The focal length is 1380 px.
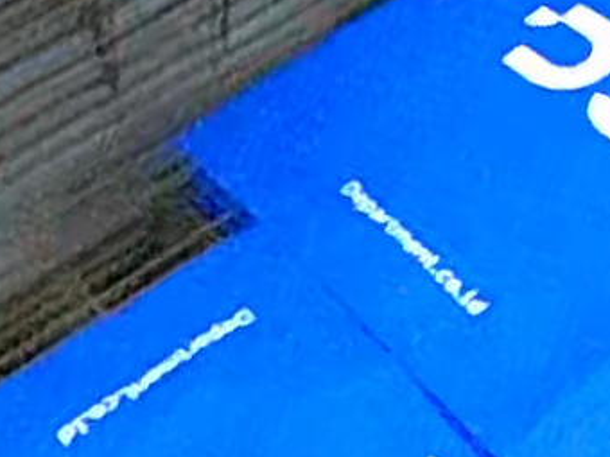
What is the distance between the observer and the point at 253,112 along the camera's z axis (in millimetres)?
1135

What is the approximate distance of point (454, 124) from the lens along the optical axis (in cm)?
104.2

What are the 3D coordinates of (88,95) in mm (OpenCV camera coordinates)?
(-174, -107, 1107)

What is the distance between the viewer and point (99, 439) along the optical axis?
0.94m

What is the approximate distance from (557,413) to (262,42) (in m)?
0.43

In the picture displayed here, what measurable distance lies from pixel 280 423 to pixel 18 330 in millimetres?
301

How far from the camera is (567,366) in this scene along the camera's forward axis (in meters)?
0.91

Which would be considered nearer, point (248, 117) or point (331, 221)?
point (331, 221)

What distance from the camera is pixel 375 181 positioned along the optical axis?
3.360 feet

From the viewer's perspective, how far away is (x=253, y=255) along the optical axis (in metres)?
1.01

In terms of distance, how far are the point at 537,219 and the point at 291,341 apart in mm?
196

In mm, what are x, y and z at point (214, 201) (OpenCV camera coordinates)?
(-71, -21, 1082)

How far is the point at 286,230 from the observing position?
3.326ft

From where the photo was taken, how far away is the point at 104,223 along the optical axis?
113.3 cm

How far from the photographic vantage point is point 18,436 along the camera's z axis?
3.194 feet

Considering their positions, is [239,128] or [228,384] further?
[239,128]

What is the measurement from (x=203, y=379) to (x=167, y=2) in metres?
0.32

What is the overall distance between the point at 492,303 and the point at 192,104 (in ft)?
1.10

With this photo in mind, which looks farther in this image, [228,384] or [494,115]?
[494,115]

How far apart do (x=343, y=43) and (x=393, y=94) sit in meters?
0.10

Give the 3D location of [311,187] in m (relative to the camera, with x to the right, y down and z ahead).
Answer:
(0.005, -0.031, 1.035)
